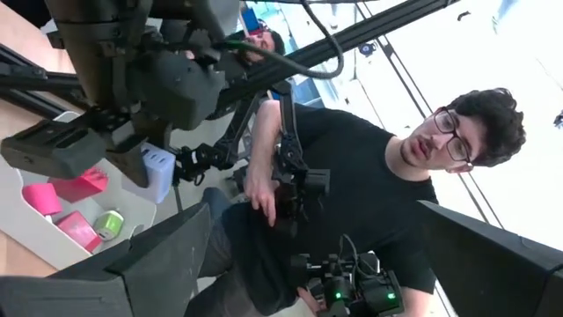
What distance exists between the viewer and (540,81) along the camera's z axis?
1856 millimetres

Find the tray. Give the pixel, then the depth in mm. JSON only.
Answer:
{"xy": [26, 231], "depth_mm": 316}

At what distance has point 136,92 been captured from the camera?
0.717 ft

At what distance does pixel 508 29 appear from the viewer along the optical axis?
2.012 m

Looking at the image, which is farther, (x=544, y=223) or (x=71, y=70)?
(x=544, y=223)

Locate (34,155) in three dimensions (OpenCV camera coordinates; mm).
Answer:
(-151, -4, 171)

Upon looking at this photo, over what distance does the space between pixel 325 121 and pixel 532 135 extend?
1.831 m

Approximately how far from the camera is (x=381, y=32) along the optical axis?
0.519 metres

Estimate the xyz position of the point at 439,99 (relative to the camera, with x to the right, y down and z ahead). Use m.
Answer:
(1.273, -0.512, 2.315)

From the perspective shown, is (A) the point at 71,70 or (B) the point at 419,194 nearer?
(A) the point at 71,70

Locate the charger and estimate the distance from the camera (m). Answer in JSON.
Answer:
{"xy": [158, 173], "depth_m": 0.279}

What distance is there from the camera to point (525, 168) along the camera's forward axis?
73.87 inches

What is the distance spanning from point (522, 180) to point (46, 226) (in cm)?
243.3

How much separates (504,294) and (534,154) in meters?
2.399

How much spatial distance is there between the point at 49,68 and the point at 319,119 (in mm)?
633

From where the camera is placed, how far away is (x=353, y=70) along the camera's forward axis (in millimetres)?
3195

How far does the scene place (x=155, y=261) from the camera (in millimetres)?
70

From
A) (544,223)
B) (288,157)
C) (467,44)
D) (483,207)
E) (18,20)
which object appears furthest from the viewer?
(467,44)

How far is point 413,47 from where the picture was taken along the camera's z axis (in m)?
2.526
